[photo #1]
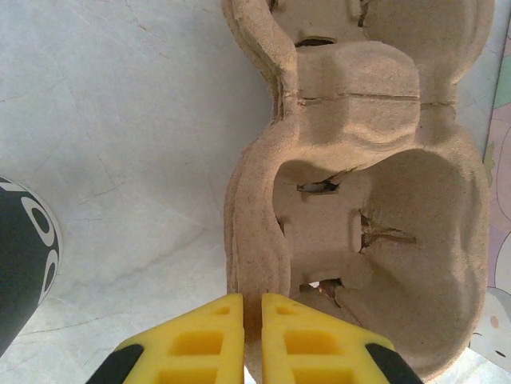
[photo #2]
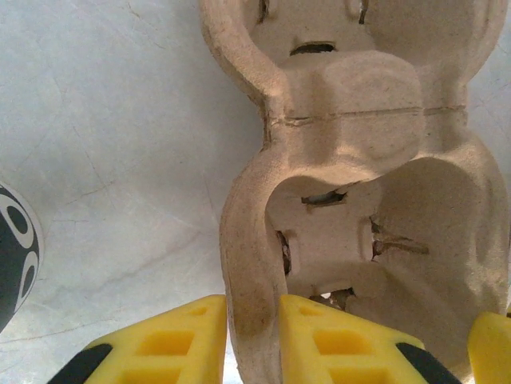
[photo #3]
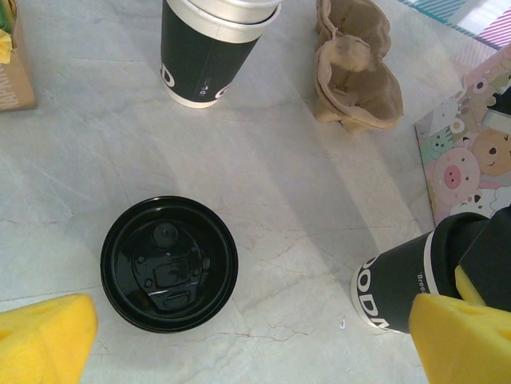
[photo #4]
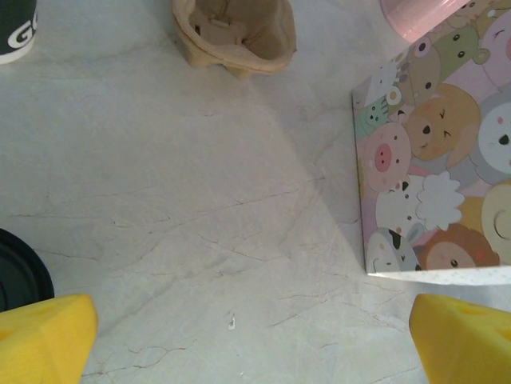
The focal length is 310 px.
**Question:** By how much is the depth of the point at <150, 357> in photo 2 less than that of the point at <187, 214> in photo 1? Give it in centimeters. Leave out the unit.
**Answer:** 8.7

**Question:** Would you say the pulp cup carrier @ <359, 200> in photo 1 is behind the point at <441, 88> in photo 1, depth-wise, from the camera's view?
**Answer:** yep

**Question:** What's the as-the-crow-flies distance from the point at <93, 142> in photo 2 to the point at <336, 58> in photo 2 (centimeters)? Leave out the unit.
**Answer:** 9.7

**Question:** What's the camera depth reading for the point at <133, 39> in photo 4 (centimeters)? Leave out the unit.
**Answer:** 25.4

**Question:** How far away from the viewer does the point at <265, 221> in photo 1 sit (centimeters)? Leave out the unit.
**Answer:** 9.2

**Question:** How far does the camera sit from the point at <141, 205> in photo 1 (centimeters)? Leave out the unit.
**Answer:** 14.1

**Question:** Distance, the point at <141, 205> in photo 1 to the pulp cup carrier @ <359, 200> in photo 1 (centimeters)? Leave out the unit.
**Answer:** 10.4

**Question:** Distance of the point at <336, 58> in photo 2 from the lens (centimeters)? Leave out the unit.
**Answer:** 9.9

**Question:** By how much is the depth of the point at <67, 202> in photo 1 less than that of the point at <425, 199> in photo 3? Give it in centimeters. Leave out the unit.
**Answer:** 24.1

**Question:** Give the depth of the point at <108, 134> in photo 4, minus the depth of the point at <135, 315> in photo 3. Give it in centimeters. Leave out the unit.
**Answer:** 4.1

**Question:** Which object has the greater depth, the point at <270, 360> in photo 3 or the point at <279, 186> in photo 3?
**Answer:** point at <279, 186> in photo 3

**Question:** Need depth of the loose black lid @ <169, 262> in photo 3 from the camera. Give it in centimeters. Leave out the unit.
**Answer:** 22.1

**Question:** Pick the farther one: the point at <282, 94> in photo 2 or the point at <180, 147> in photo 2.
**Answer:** point at <180, 147> in photo 2

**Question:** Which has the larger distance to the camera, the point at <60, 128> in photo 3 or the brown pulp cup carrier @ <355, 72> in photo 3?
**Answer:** brown pulp cup carrier @ <355, 72> in photo 3

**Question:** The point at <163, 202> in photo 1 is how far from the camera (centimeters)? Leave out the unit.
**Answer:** 14.3

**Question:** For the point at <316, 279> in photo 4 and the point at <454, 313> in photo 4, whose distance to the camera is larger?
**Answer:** point at <316, 279> in photo 4

